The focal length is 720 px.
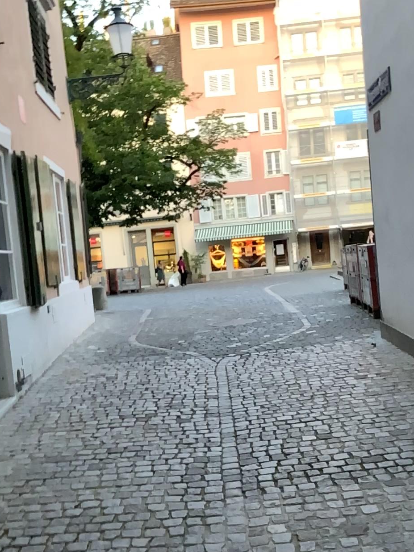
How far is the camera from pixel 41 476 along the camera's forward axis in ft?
13.1

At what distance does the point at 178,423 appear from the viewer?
195 inches

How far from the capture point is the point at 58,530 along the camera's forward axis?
3.27 metres

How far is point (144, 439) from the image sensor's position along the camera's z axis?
4.61m

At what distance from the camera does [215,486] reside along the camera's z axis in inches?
144

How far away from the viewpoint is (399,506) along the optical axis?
318 centimetres
